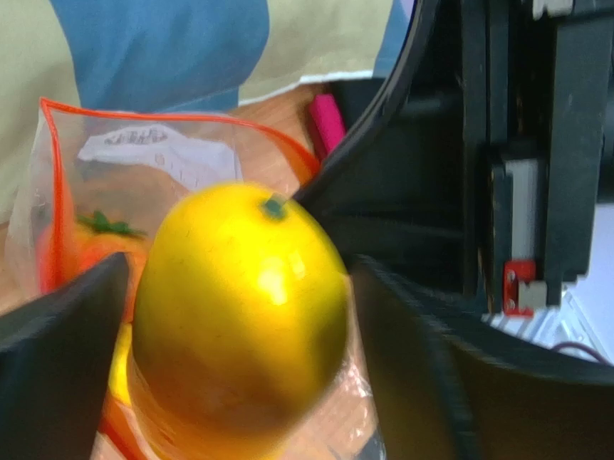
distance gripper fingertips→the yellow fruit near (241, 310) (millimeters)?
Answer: Approximately 32 millimeters
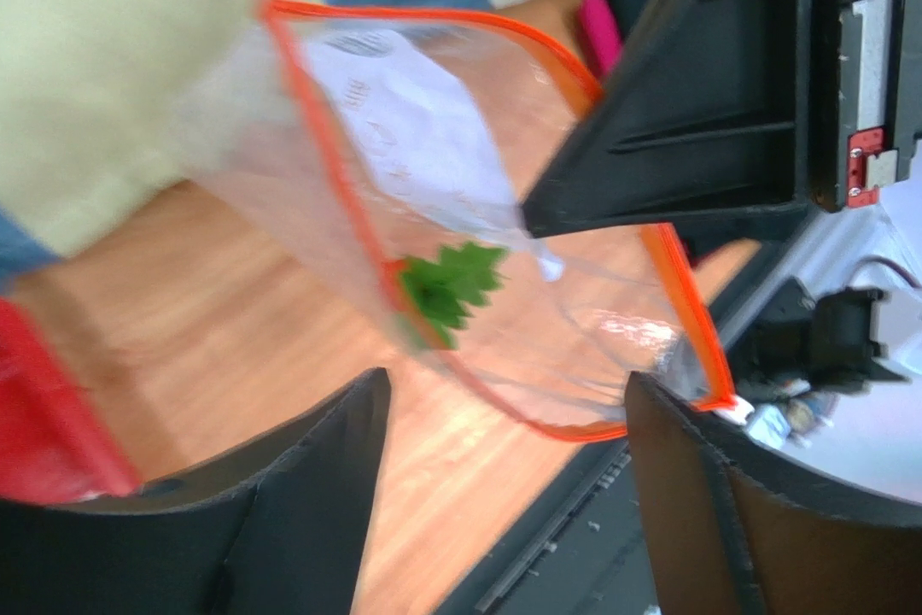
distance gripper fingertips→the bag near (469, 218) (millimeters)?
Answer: Approximately 60 millimeters
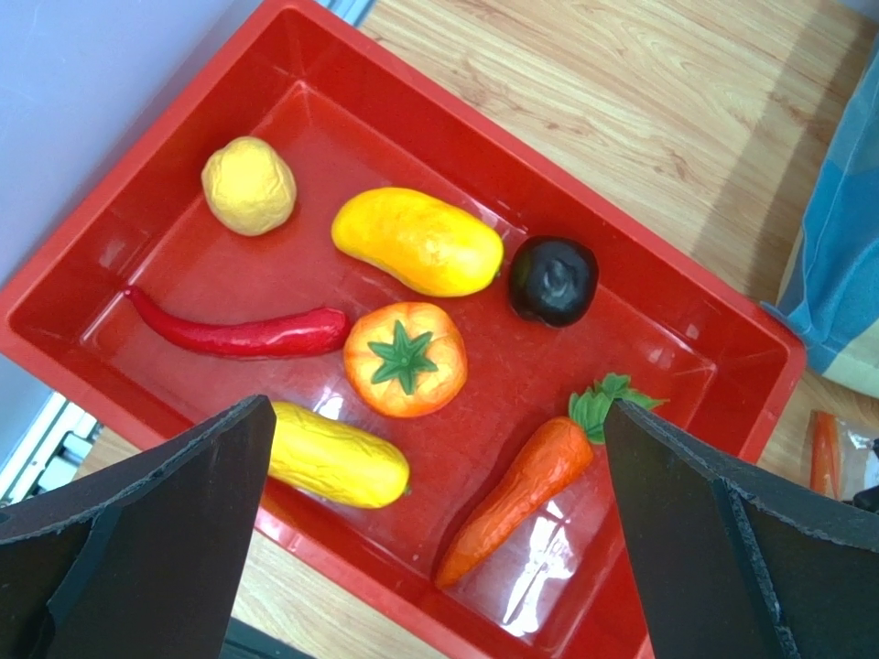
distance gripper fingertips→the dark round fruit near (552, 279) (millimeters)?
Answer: Approximately 273 millimeters
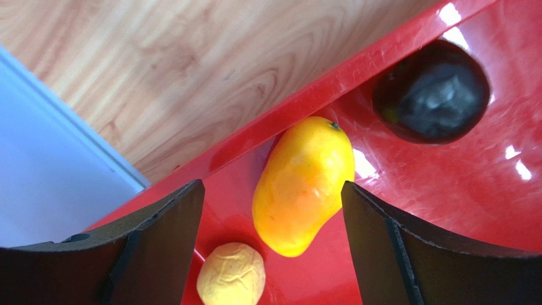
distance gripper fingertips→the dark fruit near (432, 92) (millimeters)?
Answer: Approximately 105 millimeters
